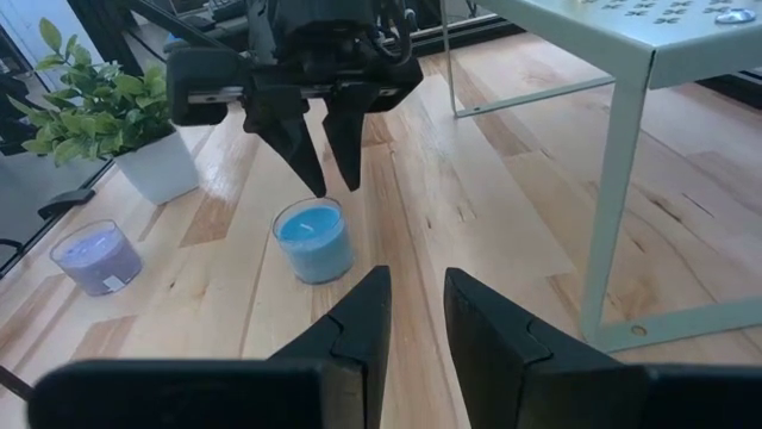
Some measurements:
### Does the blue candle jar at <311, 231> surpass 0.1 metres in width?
No

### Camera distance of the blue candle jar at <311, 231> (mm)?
Looks like 276 millimetres.

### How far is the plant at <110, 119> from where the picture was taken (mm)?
The camera is 343 millimetres from the plant at <110, 119>.

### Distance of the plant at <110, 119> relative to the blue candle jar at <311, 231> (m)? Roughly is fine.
About 0.23 metres.

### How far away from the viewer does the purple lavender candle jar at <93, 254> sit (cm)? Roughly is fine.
The camera is 32 centimetres from the purple lavender candle jar at <93, 254>.

